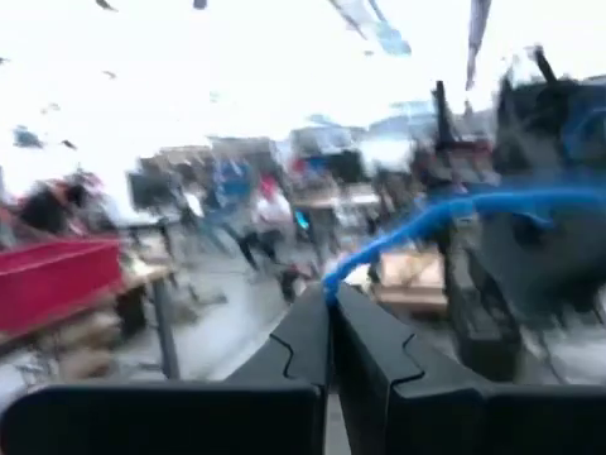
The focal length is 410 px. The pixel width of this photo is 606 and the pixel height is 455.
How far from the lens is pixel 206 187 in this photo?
16.778 ft

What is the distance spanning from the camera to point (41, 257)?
1.707 m

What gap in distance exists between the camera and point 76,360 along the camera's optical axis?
2.197 meters

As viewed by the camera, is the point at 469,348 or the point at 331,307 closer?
the point at 331,307

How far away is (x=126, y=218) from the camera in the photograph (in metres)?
4.239

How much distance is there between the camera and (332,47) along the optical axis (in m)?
4.711

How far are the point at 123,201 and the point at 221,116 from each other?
58.06 inches

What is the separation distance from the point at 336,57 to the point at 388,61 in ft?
1.950

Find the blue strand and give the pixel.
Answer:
(467, 207)

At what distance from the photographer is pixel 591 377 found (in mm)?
2436

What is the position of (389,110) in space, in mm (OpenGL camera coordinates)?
(1005, 1363, -4804)

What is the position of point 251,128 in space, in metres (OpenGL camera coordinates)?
(-0.611, 1.177, -4.855)

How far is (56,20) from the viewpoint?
3156 mm

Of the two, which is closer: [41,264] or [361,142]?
[41,264]

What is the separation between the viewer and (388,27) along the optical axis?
174.92 inches

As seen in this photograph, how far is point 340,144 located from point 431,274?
9.678ft

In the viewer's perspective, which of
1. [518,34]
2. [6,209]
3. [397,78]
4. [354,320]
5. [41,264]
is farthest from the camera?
[397,78]

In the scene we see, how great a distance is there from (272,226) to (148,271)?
9.804ft
